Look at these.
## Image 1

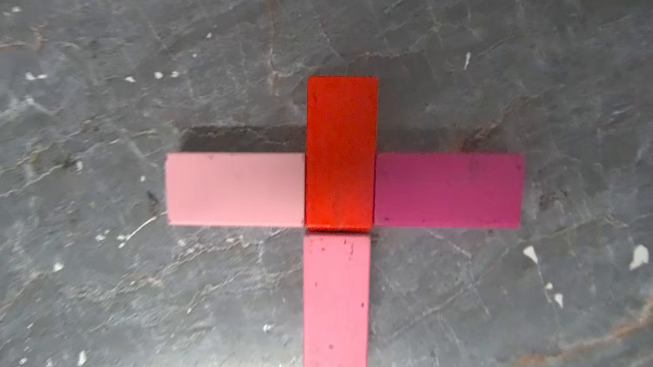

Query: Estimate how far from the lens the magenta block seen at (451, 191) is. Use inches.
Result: approx. 6.1 inches
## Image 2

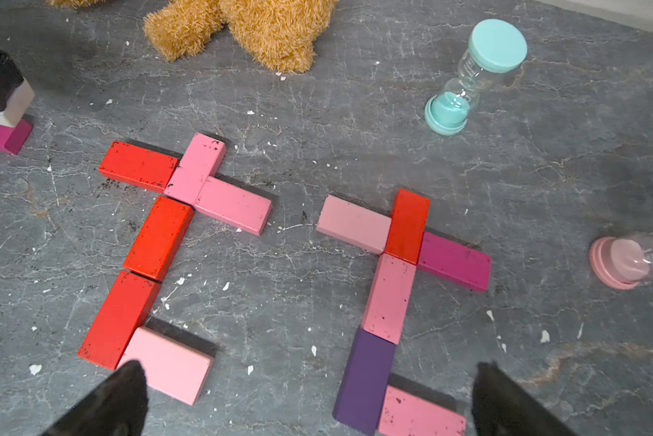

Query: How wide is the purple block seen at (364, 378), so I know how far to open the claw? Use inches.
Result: approx. 1.3 inches
